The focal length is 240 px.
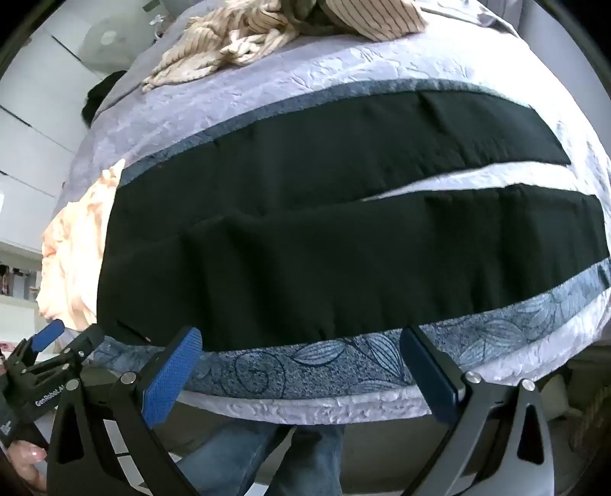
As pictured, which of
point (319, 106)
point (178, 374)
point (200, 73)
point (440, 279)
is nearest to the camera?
point (178, 374)

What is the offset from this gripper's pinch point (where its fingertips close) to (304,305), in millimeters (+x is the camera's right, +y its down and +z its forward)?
(3, 1, 73)

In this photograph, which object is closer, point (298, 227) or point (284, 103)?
point (298, 227)

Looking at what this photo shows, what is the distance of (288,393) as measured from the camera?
197 mm

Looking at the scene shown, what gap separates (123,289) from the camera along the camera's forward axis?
0.27 meters

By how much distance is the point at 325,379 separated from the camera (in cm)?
19.1

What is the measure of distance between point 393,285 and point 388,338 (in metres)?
0.05

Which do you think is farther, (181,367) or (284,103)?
(284,103)

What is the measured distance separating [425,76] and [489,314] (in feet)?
1.08

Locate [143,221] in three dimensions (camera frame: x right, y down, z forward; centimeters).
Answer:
(-23.4, -5.9, 29.0)

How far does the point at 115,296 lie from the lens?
27.5 centimetres

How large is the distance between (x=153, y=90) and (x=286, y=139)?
56.1 centimetres

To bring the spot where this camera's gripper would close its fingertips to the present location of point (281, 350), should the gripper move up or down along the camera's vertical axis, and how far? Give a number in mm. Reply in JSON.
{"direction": "down", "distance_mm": 45}

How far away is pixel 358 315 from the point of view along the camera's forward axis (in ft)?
0.63

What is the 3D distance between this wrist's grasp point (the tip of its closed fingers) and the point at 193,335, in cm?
5.9

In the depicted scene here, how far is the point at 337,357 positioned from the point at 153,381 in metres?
0.16

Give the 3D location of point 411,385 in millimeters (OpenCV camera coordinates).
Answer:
(100, 113, 174)

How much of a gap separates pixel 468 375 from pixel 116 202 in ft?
1.66

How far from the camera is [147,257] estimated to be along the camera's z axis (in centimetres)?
27.3

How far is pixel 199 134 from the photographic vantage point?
0.31 meters

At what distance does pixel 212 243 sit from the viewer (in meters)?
0.23

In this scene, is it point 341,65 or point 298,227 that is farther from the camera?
point 341,65

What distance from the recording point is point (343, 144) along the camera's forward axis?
0.795 feet

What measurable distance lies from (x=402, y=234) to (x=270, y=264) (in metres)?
0.12

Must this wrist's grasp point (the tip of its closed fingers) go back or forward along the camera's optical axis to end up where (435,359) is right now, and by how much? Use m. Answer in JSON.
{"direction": "back", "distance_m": 0.054}

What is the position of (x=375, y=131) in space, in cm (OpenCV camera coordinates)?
(8.8, -15.2, 23.5)

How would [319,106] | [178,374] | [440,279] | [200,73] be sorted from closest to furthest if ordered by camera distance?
[178,374]
[440,279]
[319,106]
[200,73]
